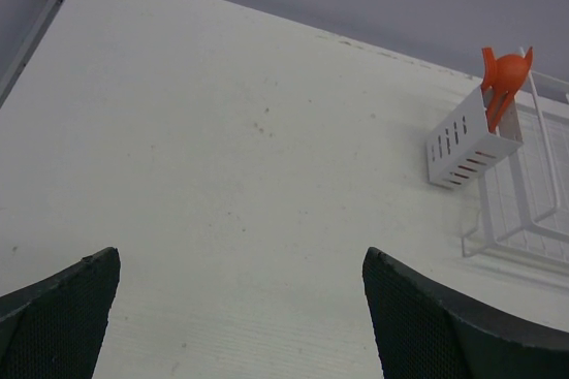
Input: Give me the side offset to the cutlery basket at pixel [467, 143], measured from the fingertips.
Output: Just about 265 millimetres to the right.
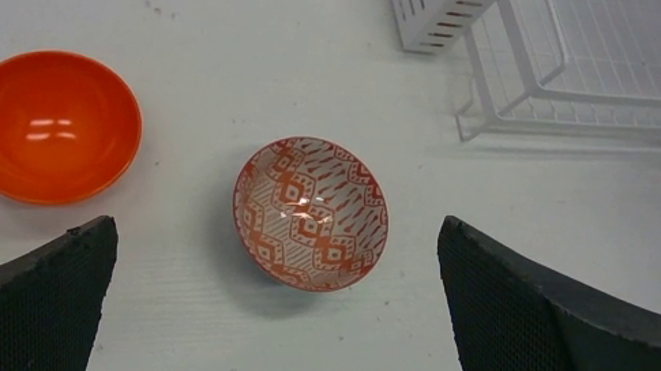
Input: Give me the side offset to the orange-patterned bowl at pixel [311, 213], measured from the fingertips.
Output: Just about 18 millimetres to the right.
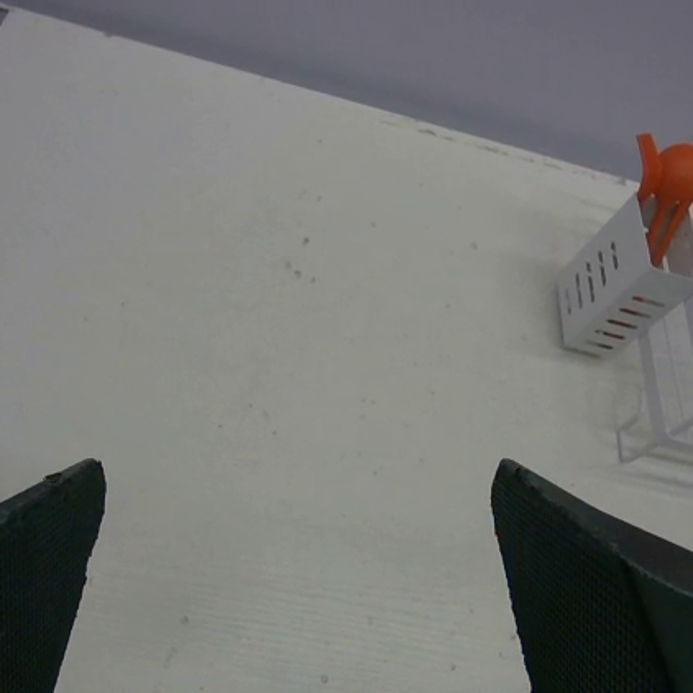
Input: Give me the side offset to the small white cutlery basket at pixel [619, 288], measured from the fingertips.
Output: Just about 239 millimetres to the right.
